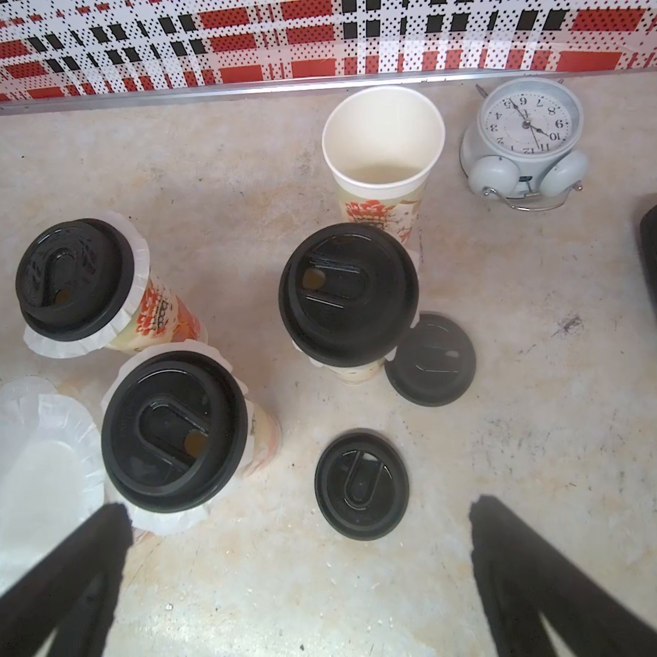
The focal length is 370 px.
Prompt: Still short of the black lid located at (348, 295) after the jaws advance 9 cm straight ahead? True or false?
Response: true

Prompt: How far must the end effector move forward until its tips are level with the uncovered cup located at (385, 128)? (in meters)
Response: ~0.285 m

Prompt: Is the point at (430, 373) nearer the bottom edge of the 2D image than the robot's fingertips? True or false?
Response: false

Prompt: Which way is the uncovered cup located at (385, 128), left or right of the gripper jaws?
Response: right

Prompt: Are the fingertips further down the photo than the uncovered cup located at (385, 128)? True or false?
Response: true

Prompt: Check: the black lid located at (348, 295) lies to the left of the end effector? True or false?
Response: false

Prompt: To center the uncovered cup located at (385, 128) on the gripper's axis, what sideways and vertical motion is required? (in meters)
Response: right: 0.073 m and up: 0.086 m

